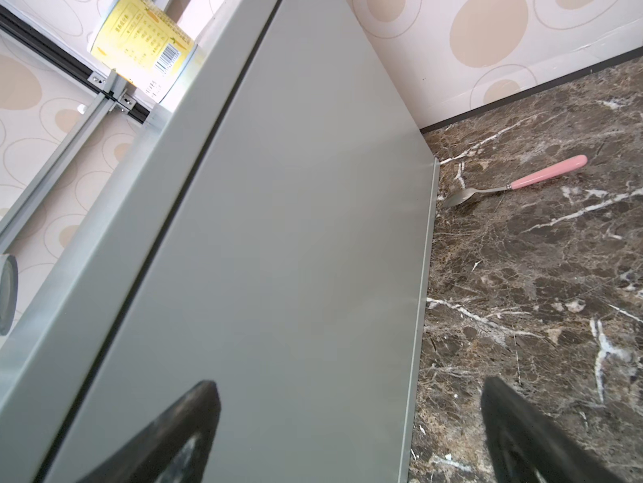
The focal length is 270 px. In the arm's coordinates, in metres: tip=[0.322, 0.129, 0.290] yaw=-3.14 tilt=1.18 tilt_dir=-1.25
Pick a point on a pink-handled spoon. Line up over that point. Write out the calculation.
Pink-handled spoon: pixel (573, 163)
Going straight down, the gripper lands at: (508, 423)
Offset right in the image ≈ 0.153 m
Offset up in the image ≈ 0.245 m
Image right, in the arm's axes = (cos(yaw), sin(yaw)) = (cos(-3.14), sin(-3.14)) = (-1.000, -0.002)
Image up, in the arm's axes = (-sin(yaw), cos(yaw)) = (0.002, -1.000)
Move = offset right · image right + offset up · image up = 0.153 · (-1.000, -0.002) + 0.245 · (0.002, -1.000) = (-0.153, -0.245) m
New position = tip + move = (0.322, 0.129) + (-0.153, -0.245) = (0.169, -0.116) m
Length of the move = √((-0.153)² + (-0.245)²) = 0.289 m
Lined up before moving (within 0.02 m)? 0.289 ≥ 0.02, so no
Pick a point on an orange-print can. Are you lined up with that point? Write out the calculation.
Orange-print can: pixel (139, 42)
Going straight down, the gripper lands at: (508, 423)
Offset right in the image ≈ -0.156 m
Offset up in the image ≈ 0.271 m
Image right, in the arm's axes = (cos(yaw), sin(yaw)) = (cos(-3.14), sin(-3.14)) = (-1.000, -0.002)
Image up, in the arm's axes = (-sin(yaw), cos(yaw)) = (0.002, -1.000)
Move = offset right · image right + offset up · image up = -0.156 · (-1.000, -0.002) + 0.271 · (0.002, -1.000) = (0.157, -0.271) m
New position = tip + move = (0.322, 0.129) + (0.157, -0.271) = (0.479, -0.142) m
Length of the move = √(0.157² + (-0.271)²) = 0.313 m
Lined up (within 0.02 m)? 0.313 ≥ 0.02, so no
